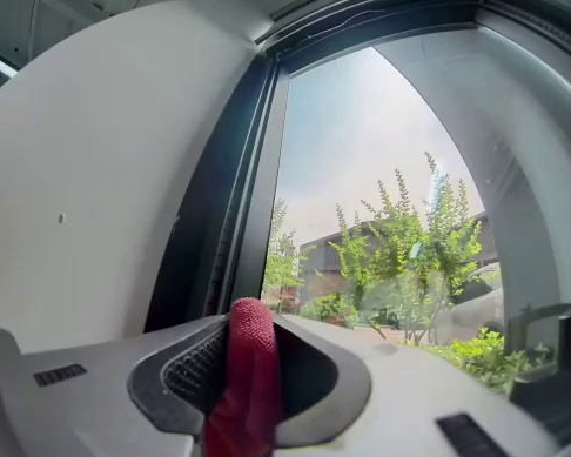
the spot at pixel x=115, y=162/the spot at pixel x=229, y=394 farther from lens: The spot at pixel x=115, y=162
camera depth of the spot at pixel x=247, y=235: 216 mm
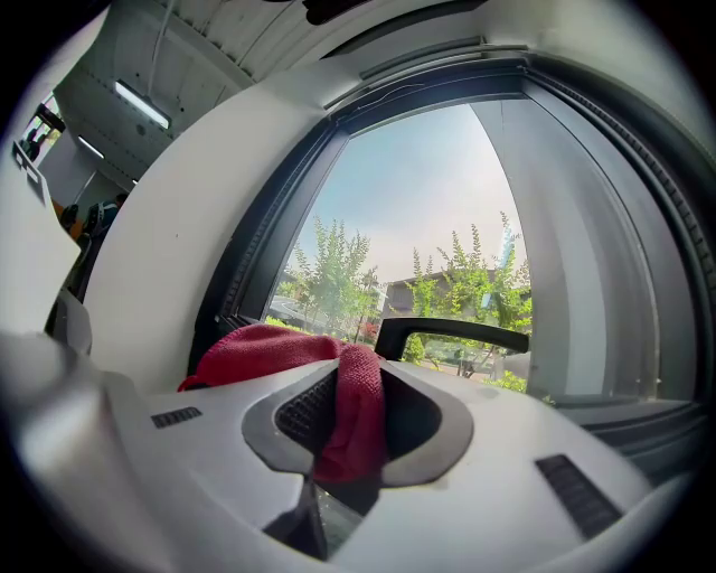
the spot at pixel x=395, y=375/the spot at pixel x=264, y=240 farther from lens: The spot at pixel x=264, y=240
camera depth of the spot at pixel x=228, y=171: 286 mm
